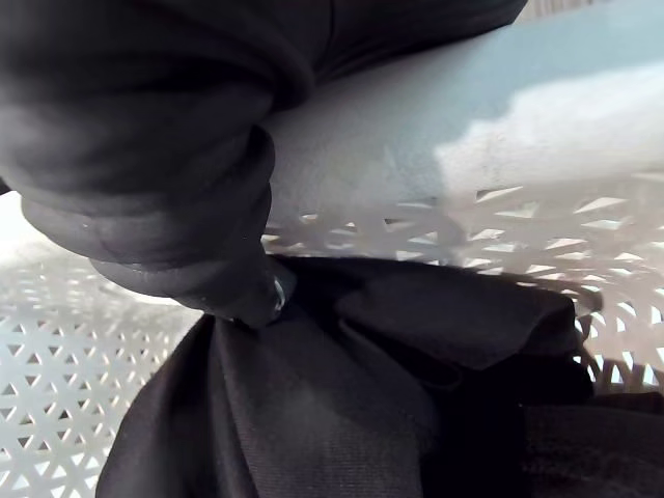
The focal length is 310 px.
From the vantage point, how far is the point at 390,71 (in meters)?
0.065

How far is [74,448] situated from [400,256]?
20.9 centimetres

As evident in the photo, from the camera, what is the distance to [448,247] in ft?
0.317

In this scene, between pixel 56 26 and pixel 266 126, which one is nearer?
pixel 56 26

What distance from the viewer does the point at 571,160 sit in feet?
0.206

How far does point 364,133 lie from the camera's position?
0.068m

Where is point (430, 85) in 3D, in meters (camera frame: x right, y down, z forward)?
(0.022, -0.036, 0.064)

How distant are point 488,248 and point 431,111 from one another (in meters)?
0.049

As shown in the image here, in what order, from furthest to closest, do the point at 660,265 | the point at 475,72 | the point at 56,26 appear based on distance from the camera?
the point at 660,265
the point at 475,72
the point at 56,26

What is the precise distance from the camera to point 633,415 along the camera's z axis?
8.9 cm

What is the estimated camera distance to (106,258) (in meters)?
0.057

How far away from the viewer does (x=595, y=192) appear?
2.73 inches

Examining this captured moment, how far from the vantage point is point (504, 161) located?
65 mm

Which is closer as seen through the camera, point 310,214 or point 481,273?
point 310,214

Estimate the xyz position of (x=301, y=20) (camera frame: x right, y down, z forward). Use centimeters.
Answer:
(-0.3, -3.6, 4.6)

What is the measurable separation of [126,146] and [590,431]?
136mm

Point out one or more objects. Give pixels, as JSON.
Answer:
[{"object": "black cloth", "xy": [341, 394]}]

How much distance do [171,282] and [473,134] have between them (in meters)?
0.068
